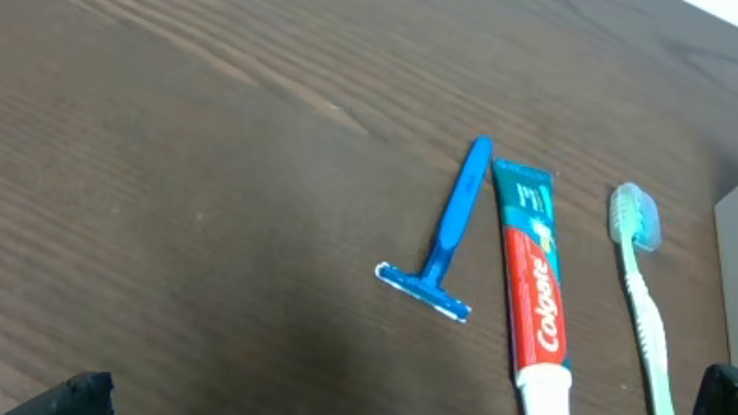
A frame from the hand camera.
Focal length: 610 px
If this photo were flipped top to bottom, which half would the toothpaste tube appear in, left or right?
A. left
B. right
B
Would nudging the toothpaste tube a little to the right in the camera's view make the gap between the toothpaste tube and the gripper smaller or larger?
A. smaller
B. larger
B
